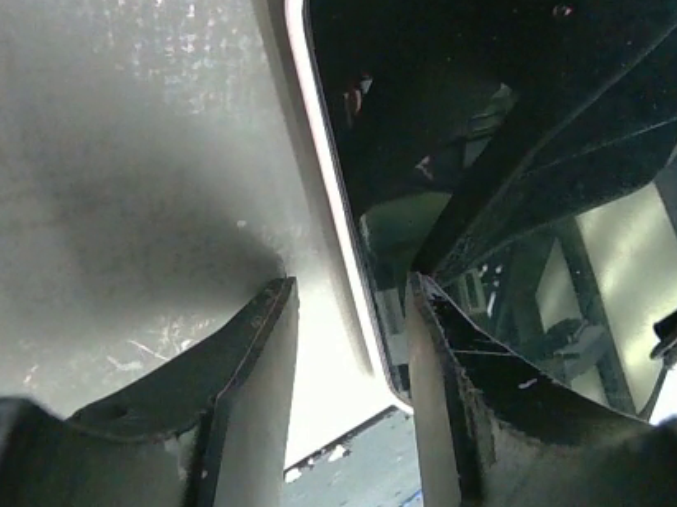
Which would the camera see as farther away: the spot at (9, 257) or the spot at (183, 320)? spot at (183, 320)
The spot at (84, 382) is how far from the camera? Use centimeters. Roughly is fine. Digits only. 13
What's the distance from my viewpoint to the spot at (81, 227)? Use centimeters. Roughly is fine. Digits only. 11
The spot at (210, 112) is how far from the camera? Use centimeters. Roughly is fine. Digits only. 11
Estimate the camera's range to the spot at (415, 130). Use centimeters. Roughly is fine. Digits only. 12
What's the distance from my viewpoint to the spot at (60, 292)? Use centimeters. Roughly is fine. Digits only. 11
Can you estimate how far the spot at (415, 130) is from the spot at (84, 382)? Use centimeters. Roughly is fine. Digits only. 8
